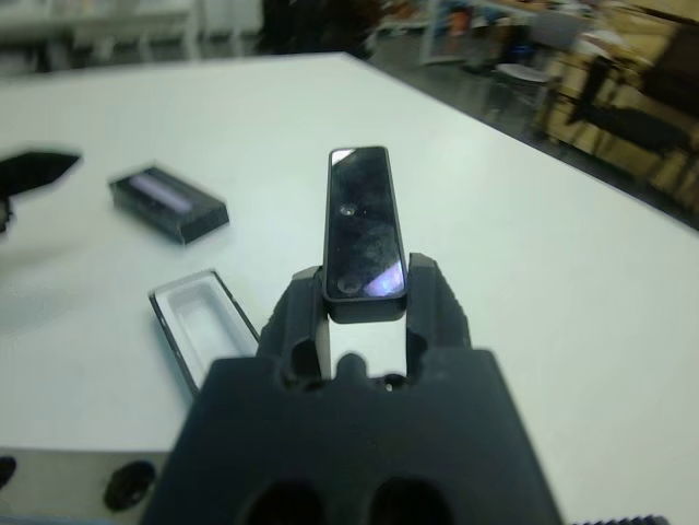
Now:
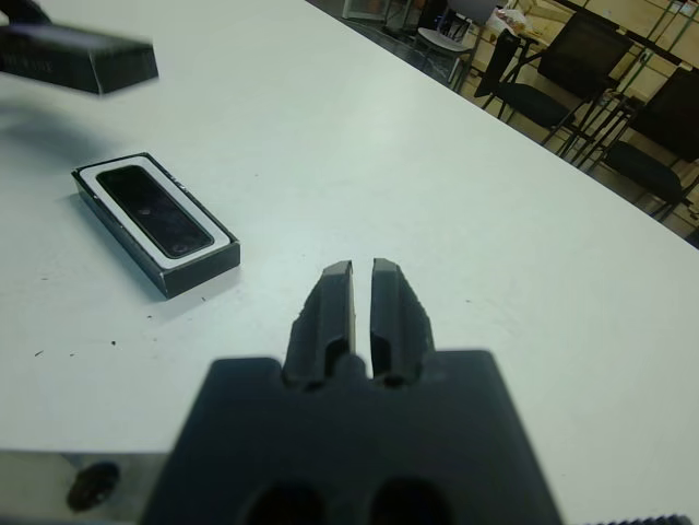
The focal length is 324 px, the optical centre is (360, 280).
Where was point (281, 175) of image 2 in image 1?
hidden
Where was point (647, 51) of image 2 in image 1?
out of view
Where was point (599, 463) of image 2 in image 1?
out of view
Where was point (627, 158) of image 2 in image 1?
out of view
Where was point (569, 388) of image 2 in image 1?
out of view
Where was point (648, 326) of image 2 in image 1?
out of view
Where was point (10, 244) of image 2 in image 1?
[92, 347]
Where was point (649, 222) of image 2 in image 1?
out of view
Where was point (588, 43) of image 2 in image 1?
out of view
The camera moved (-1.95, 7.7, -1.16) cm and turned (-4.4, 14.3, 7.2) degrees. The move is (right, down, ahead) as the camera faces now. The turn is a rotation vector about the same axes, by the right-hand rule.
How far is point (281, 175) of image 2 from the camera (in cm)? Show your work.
In image 1: hidden, so can't triangulate
Depth ~ 28.9 cm
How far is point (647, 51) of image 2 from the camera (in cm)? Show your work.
In image 1: out of view, so can't triangulate
Depth ~ 186.7 cm
